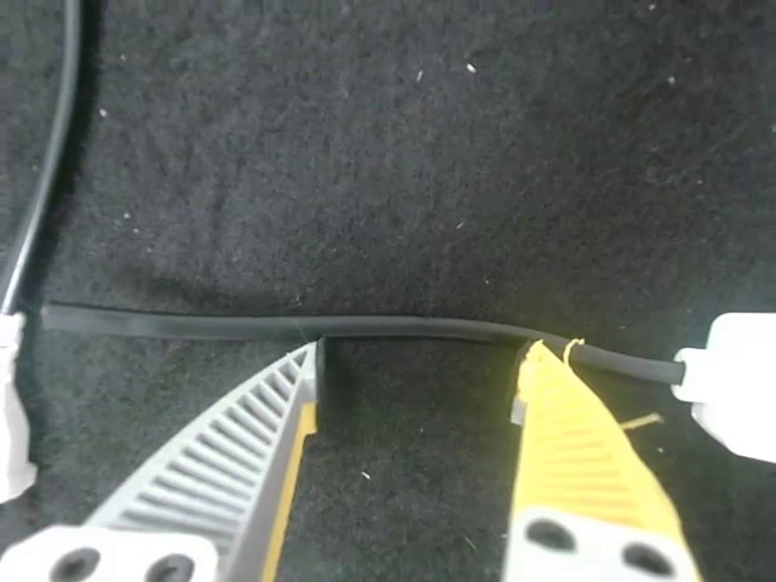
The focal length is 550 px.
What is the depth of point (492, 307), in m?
0.122
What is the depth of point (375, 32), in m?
0.109
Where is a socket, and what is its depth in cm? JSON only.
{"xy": [740, 383], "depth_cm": 11.2}
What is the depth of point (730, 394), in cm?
11.4
